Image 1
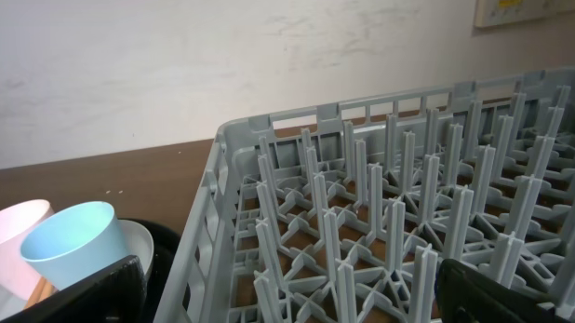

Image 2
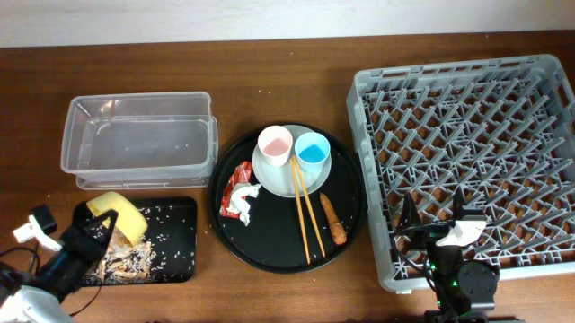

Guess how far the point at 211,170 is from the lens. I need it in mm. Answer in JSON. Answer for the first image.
{"value_mm": 205}

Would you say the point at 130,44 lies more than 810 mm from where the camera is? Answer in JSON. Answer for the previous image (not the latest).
{"value": false}

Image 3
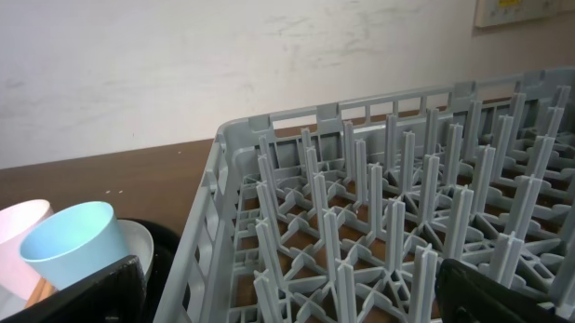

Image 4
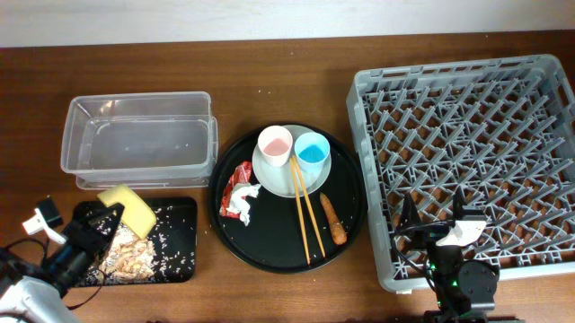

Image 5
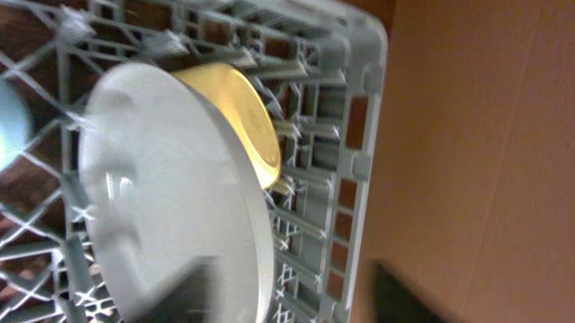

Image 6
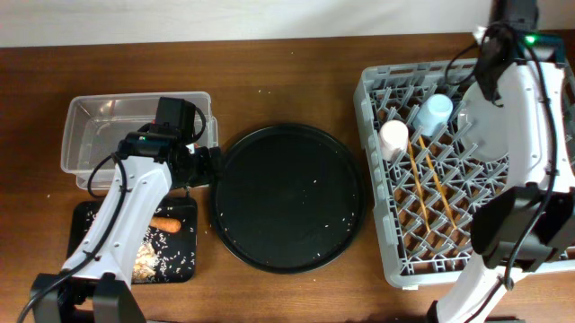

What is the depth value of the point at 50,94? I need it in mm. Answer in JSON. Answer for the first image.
{"value_mm": 593}

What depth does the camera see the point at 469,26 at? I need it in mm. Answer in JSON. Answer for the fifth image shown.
{"value_mm": 414}

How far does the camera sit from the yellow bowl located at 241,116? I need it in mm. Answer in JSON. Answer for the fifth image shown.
{"value_mm": 240}

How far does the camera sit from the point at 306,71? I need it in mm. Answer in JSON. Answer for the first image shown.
{"value_mm": 579}

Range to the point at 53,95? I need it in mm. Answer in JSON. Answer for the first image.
{"value_mm": 594}

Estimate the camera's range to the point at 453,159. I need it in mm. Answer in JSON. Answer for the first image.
{"value_mm": 330}

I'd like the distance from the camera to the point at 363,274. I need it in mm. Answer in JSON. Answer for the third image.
{"value_mm": 264}

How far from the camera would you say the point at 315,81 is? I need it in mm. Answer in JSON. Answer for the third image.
{"value_mm": 589}

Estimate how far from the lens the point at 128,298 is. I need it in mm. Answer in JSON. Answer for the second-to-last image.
{"value_mm": 229}

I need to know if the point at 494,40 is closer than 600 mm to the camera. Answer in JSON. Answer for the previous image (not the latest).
{"value": true}

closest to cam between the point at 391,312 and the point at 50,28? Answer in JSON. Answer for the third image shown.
{"value": "point at 391,312"}

